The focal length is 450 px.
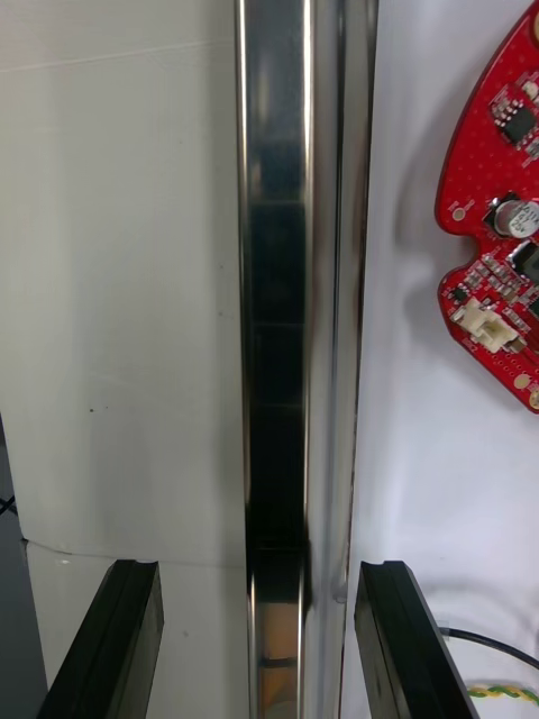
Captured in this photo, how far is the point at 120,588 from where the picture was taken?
0.093m

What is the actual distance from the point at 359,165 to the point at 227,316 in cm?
4.3

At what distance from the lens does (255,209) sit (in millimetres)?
69

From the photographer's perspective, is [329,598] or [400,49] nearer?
[400,49]

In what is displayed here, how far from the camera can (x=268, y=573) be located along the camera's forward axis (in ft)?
0.286

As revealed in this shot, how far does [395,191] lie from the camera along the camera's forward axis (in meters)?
0.093

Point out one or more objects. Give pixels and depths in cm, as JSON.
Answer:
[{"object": "metal tray", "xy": [276, 337], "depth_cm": 7.4}]

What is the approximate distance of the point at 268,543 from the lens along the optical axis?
0.085 meters

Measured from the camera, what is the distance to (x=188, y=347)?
0.355 feet

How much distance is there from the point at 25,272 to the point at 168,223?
0.129 ft

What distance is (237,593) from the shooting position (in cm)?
12.8

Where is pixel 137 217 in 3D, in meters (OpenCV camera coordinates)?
(-0.028, -0.032, 0.101)

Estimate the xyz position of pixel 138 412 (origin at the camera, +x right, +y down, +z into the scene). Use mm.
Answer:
(-31, 14, 115)

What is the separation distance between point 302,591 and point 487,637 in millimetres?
71

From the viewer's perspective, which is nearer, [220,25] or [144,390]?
[220,25]

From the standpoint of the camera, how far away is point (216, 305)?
10.4 centimetres

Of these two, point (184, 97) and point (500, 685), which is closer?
point (184, 97)

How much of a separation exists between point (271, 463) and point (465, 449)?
0.055 m
